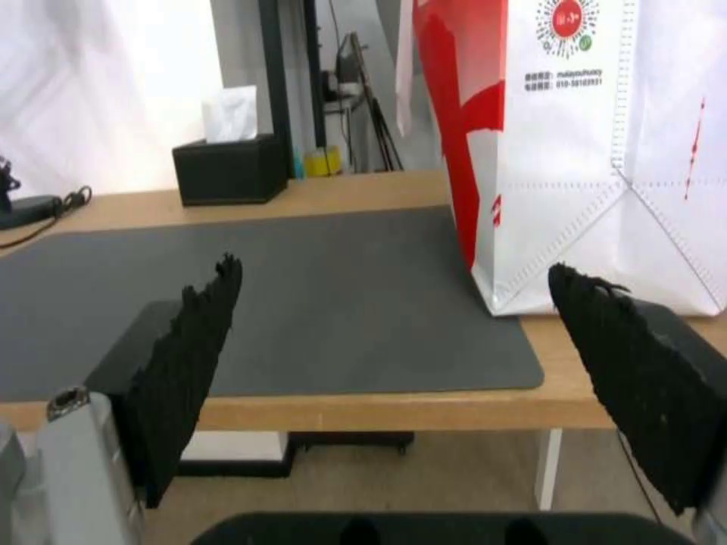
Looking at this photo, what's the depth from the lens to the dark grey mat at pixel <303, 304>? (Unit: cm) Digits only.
42.9
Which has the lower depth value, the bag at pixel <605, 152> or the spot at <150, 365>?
spot at <150, 365>
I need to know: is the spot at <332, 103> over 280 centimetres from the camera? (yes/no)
No
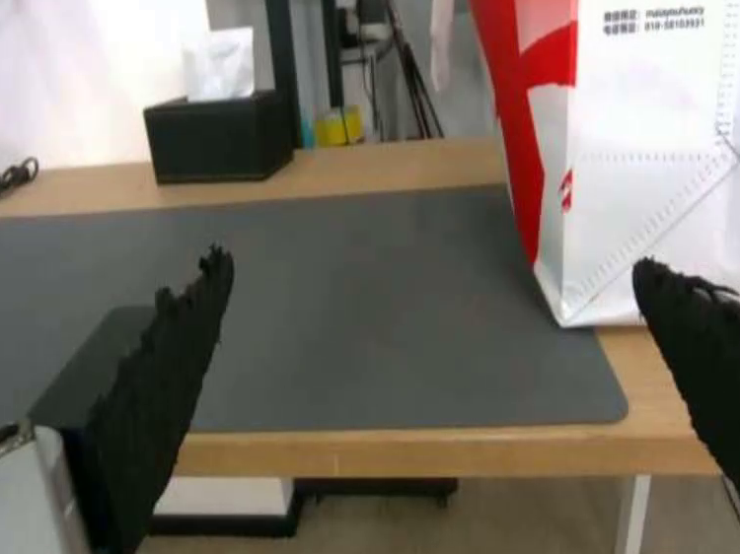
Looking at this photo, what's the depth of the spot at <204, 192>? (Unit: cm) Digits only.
75.8
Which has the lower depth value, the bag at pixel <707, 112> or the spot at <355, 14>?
bag at pixel <707, 112>
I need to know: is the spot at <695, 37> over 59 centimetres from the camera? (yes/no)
No
